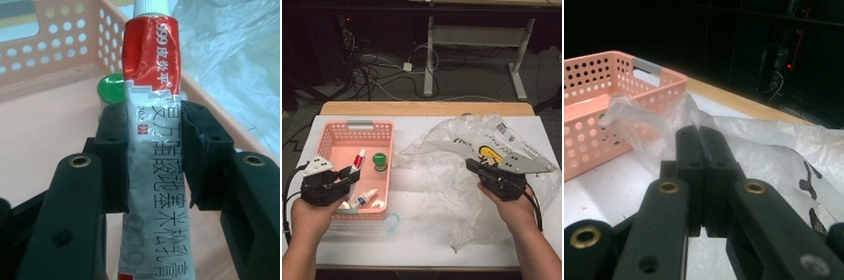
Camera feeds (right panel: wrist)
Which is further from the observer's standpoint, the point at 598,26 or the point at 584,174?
the point at 598,26

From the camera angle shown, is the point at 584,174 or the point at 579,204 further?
the point at 584,174

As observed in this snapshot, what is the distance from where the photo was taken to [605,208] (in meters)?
0.262

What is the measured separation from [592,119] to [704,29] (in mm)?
1346

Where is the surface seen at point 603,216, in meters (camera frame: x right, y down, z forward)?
(-0.105, 0.079, 0.253)

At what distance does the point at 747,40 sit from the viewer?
1.522 meters

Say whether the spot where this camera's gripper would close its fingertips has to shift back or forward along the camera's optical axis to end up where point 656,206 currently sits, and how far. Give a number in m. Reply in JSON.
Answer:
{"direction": "back", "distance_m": 0.050}

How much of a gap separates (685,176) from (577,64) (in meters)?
0.449

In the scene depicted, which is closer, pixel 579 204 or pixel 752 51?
pixel 579 204

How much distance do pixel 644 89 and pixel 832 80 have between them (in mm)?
1648

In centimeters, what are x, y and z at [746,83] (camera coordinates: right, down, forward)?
(27.4, -37.3, 171.1)

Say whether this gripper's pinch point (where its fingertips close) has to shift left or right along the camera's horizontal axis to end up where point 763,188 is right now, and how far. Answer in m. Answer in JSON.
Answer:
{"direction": "right", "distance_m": 0.020}

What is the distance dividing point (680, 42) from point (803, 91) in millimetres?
1049

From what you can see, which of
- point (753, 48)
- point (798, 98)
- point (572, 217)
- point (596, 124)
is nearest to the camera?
point (572, 217)

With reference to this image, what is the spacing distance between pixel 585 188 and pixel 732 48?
1330 mm

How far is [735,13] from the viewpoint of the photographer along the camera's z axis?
116.9 cm

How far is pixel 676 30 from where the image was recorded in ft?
4.717

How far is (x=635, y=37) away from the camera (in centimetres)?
145.8

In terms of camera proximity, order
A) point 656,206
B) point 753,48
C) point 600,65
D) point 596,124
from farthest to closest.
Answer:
point 753,48
point 600,65
point 596,124
point 656,206

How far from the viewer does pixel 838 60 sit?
1.707 m

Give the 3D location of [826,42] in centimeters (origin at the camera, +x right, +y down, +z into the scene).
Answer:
(80.0, -64.6, 176.7)

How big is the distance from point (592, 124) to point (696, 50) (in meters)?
1.344

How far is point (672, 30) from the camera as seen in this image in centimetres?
144.1

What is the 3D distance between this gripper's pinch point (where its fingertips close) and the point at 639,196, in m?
0.191

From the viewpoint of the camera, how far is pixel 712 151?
9.1 cm

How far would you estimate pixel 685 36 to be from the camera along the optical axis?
1445 mm

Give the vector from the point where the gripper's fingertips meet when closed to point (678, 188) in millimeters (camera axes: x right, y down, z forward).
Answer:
(-4, 7, -42)
